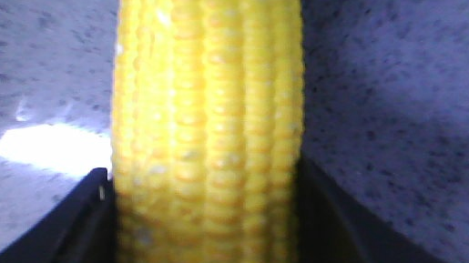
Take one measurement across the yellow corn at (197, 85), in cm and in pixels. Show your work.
Real size ≈ 4.1 cm
Edges: (115, 85), (301, 85)
Size in pixels = 301 - 115 = 186 px
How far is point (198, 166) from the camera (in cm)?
8.5
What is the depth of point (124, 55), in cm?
9.7
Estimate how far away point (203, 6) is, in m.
0.088
